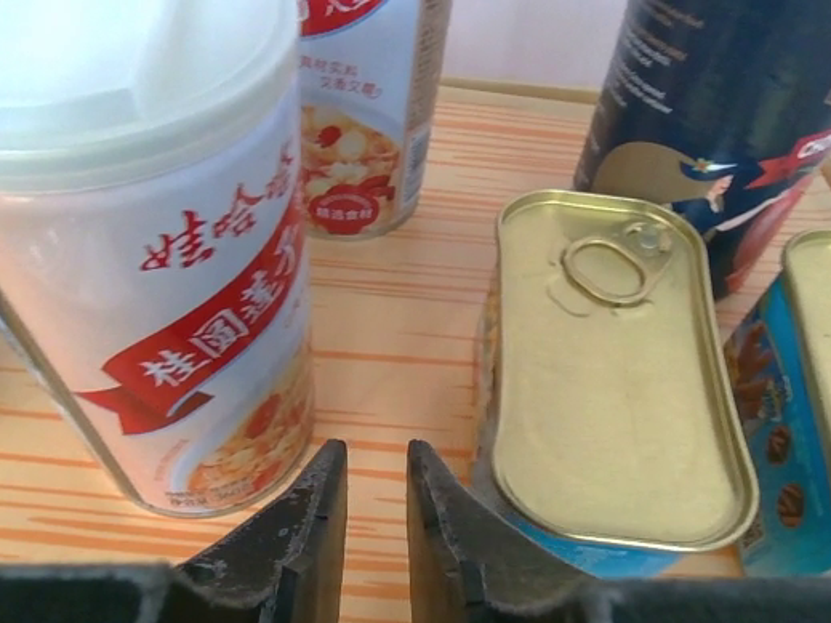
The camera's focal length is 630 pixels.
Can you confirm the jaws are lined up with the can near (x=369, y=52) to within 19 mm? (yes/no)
No.
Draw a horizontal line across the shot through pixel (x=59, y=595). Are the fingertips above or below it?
Above.
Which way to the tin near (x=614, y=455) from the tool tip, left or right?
right
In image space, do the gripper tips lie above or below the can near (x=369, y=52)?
Below.
